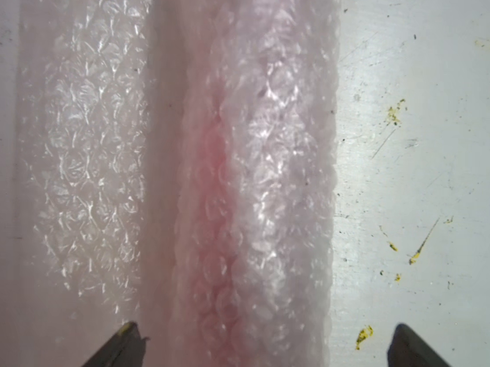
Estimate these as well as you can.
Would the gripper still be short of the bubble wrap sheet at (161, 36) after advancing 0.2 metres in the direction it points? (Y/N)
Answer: N
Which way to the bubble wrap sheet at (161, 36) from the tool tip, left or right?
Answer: left
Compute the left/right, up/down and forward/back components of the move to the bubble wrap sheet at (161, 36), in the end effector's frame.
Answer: left: 0.049 metres, up: 0.078 metres, forward: 0.096 metres
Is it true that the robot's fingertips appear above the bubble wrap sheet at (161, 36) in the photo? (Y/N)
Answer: N
